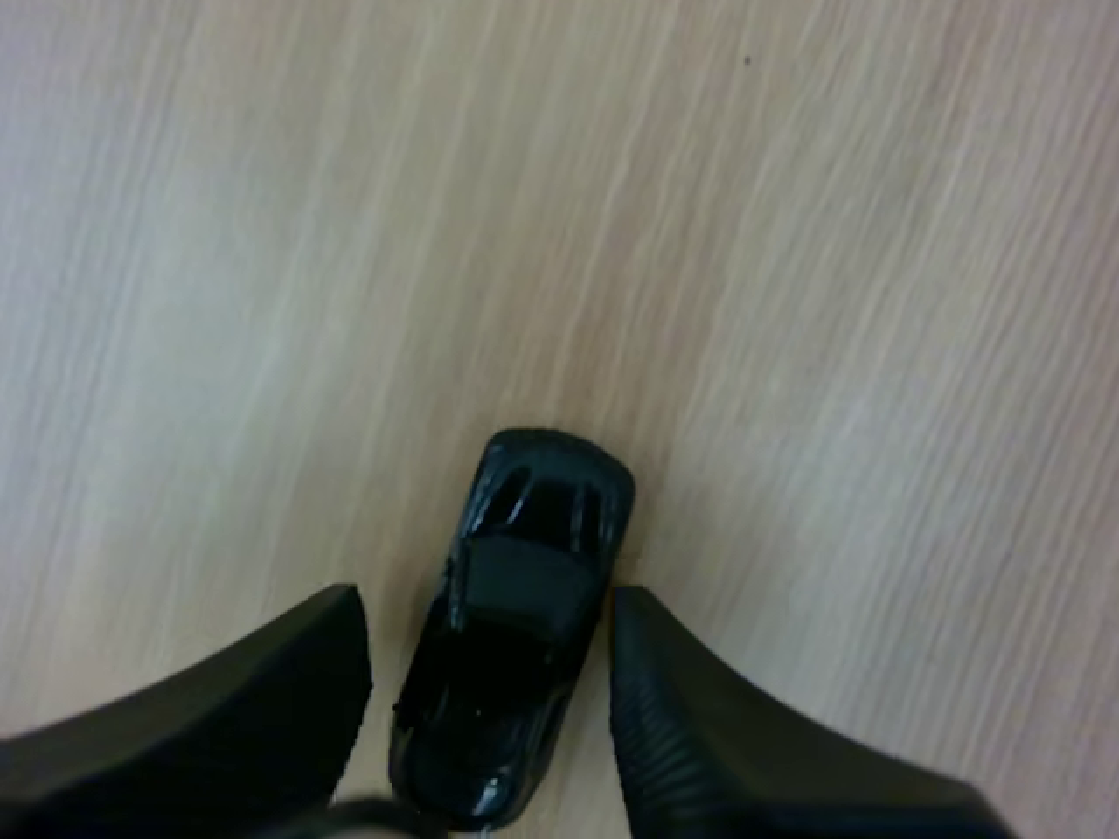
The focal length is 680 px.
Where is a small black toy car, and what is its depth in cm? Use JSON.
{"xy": [537, 540], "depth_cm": 11.7}
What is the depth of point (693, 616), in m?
0.129
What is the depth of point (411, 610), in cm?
13.0
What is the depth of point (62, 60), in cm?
12.4
